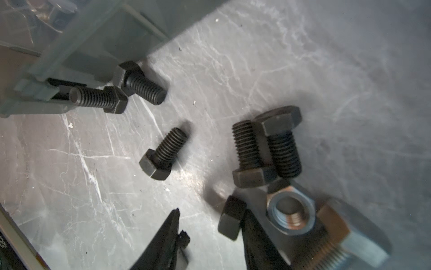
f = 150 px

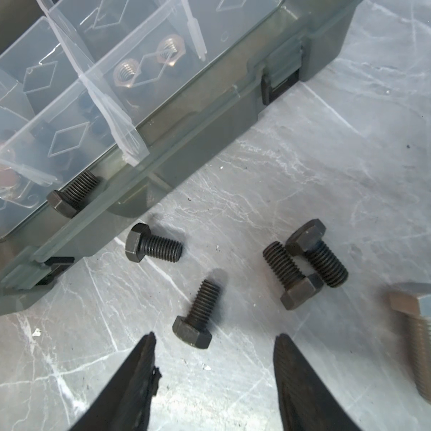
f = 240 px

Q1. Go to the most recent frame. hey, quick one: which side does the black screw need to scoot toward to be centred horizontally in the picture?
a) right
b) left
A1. a)

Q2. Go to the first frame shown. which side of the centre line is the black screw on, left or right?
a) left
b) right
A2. a)

